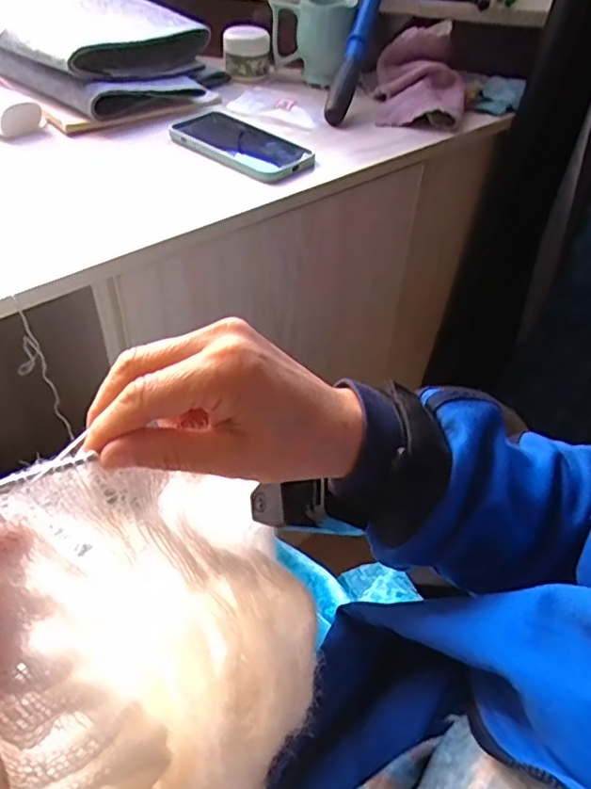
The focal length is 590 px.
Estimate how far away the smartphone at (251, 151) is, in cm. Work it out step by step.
Edge pixels: (180, 120), (301, 172)
Actual span parallel to the image plane ≈ 14.4 cm
Span in the image = √((301 − 180)² + (172 − 120)²) = 132 px
Distance = focal length × actual span ÷ span in the image = 590 × 14.4 ÷ 132 = 64.4 cm
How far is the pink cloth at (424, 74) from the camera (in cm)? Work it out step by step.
Edge pixels: (444, 20), (444, 128)
Actual span parallel to the image plane ≈ 13.6 cm
Span in the image = 128 − 20 = 108 px
Distance = focal length × actual span ÷ span in the image = 590 × 13.6 ÷ 108 = 74.3 cm
